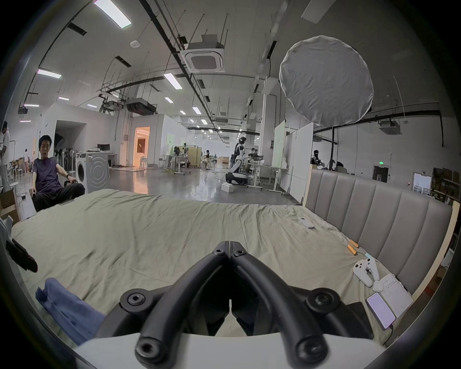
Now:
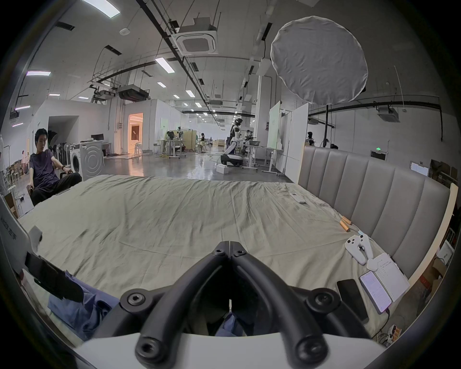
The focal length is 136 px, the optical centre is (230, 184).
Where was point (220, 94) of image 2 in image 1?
[226, 111]
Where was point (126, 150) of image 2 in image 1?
[132, 163]
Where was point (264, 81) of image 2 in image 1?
[269, 99]
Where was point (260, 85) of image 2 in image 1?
[265, 104]
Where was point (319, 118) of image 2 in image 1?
[323, 135]
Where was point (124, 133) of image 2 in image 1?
[131, 145]
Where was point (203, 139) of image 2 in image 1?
[208, 156]
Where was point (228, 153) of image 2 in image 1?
[233, 172]
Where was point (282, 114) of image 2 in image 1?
[287, 133]
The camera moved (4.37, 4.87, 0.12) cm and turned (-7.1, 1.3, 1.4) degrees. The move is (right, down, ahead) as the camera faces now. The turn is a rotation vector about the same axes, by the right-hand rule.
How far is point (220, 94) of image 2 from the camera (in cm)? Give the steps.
In image 1: (226, 111)
Lens distortion: too large to triangulate
Estimated depth ≈ 680.2 cm
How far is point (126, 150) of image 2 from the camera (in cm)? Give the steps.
In image 1: (132, 163)
Lens distortion: too large to triangulate
Estimated depth ≈ 586.2 cm
